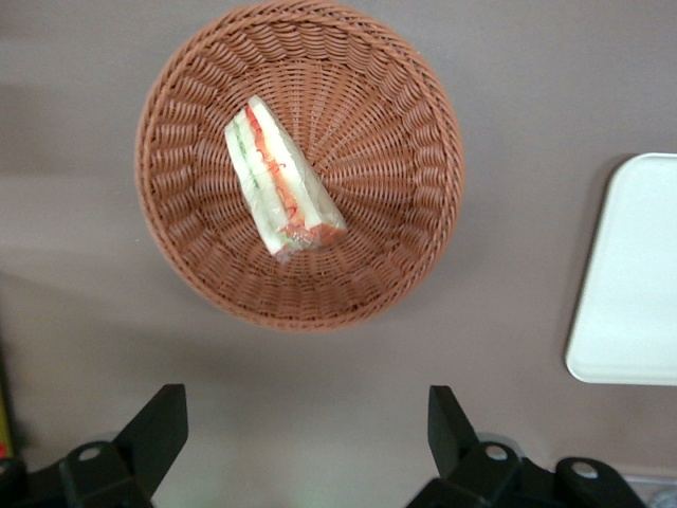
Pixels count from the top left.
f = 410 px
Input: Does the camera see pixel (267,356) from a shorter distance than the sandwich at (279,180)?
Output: no
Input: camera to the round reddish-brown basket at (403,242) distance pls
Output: roughly 16.2 inches
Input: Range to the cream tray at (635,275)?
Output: roughly 17.7 inches
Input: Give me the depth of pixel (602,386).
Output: roughly 19.6 inches
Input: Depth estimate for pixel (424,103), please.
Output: roughly 13.6 inches
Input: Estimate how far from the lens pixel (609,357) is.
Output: roughly 19.0 inches
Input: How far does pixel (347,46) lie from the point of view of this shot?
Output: roughly 13.6 inches
